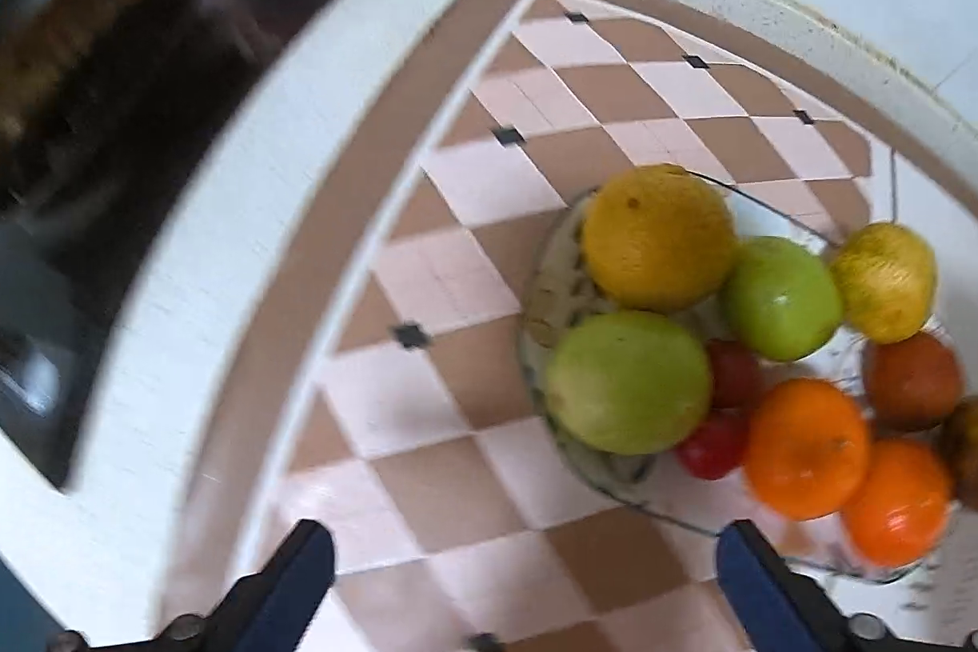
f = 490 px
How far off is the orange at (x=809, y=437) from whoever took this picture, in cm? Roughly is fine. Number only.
17
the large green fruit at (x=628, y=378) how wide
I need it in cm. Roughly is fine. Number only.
6
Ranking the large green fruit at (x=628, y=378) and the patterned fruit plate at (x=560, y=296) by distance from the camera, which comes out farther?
patterned fruit plate
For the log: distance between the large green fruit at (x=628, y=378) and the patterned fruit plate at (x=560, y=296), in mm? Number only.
55
